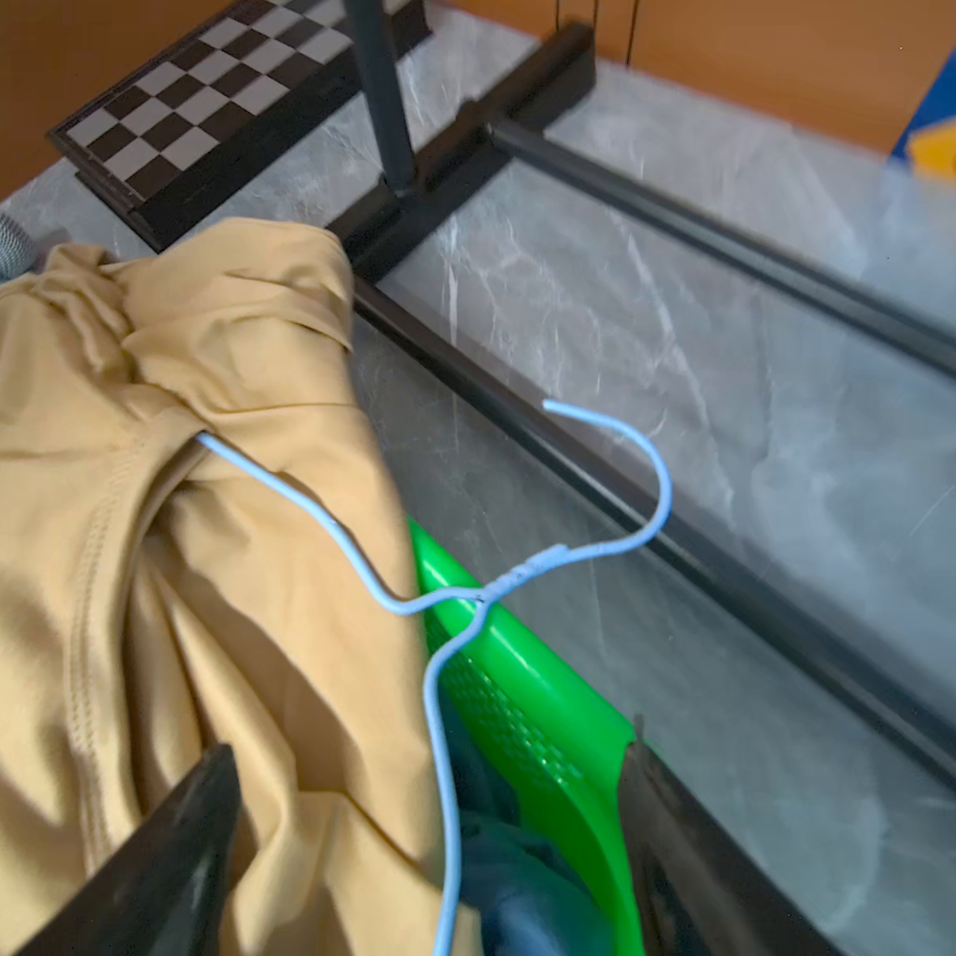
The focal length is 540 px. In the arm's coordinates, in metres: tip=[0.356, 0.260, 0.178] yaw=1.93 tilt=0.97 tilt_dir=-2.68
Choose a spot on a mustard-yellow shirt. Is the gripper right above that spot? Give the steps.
Mustard-yellow shirt: pixel (175, 539)
Going straight down, the gripper lands at: (479, 777)
Error right in the picture ≈ -0.105 m
Error up in the picture ≈ 0.070 m
Picture right, in the arm's axes = (cos(yaw), sin(yaw)) = (cos(1.93), sin(1.93)) = (-0.352, 0.936)
Picture up, in the arm's axes = (-sin(yaw), cos(yaw)) = (-0.936, -0.352)
Move = error right · picture right + error up · picture up = -0.105 · (-0.352, 0.936) + 0.070 · (-0.936, -0.352) = (-0.029, -0.123) m
New position = tip + move = (0.356, 0.260) + (-0.029, -0.123) = (0.327, 0.137) m
Length of the move = √((-0.029)² + (-0.123)²) = 0.126 m
Lined up (within 0.02 m)? 0.126 ≥ 0.02, so no
